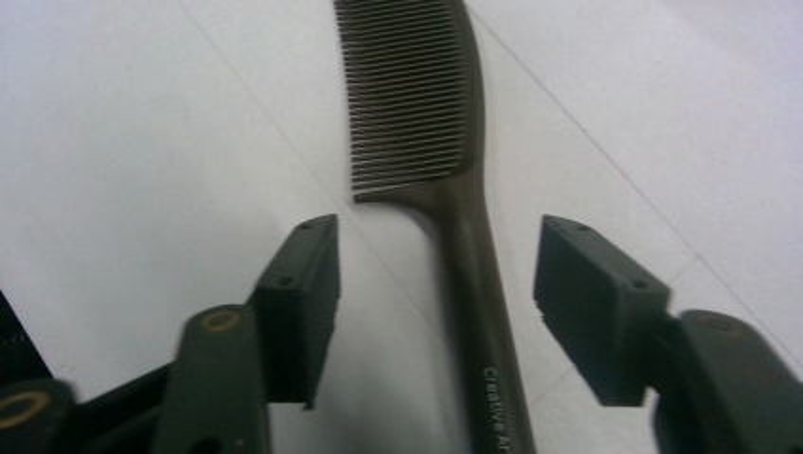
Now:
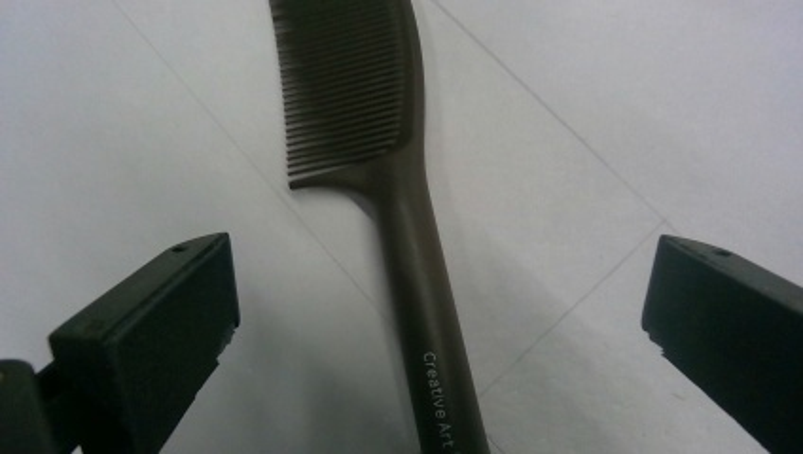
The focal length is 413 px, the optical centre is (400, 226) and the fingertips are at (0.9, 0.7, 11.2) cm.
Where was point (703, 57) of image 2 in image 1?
[737, 108]
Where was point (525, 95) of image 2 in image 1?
[575, 130]
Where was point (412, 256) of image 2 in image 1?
[473, 276]
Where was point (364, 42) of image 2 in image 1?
[431, 68]
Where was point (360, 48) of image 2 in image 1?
[427, 73]
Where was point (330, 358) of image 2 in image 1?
[382, 368]
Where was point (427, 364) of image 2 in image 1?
[487, 378]
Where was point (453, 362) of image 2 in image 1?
[510, 375]
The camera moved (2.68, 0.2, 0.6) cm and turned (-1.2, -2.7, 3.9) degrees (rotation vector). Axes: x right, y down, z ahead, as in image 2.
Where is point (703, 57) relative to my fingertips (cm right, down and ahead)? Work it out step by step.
Same point in image 1: (737, 108)
Lens distortion: small
Corrected for the turn = (737, 108) rotated by (1.2, 2.7, -3.9) degrees = (764, 69)
Parallax in x = 764 − 703 = 61 px
Pixels from centre = 764 − 400 = 364 px
Depth = (focal length × move right − pixels from centre × move ahead) ÷ parallax = (413 × 2.68 − 364 × 0.6) ÷ 61 = (1106.84 − 218.4) ÷ 61 = 888.44 ÷ 61 = 14.6 cm
Right of the camera = (x − centre x) × depth ÷ focal length = (703 − 400) × 14.6 ÷ 413 = 10.7 cm
Down from the camera = (y − centre y) × depth ÷ focal length = (57 − 226) × 14.6 ÷ 413 = -6.0 cm
From the fingertips = (right, down, depth) − fingertips = (10.7, -6.0, 14.6) − (0.9, 0.7, 11.2) = (9.8, -6.7, 3.4) cm
Would closing now pinch that exact spot? no
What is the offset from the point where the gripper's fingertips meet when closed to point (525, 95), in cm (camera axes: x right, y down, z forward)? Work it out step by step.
Same point in image 1: (575, 130)
Lens distortion: small
Corrected for the turn = (575, 130) rotated by (1.2, 2.7, -3.9) degrees = (592, 106)
Parallax in x = 592 − 525 = 67 px
Pixels from centre = 592 − 400 = 192 px
Depth = (focal length × move right − pixels from centre × move ahead) ÷ parallax = (413 × 2.68 − 192 × 0.6) ÷ 67 = (1106.84 − 115.2) ÷ 67 = 991.64 ÷ 67 = 14.8 cm
Right of the camera = (x − centre x) × depth ÷ focal length = (525 − 400) × 14.8 ÷ 413 = 4.5 cm
Down from the camera = (y − centre y) × depth ÷ focal length = (95 − 226) × 14.8 ÷ 413 = -4.7 cm
From the fingertips = (right, down, depth) − fingertips = (4.5, -4.7, 14.8) − (0.9, 0.7, 11.2) = (3.6, -5.4, 3.6) cm
Would closing now pinch that exact spot? no
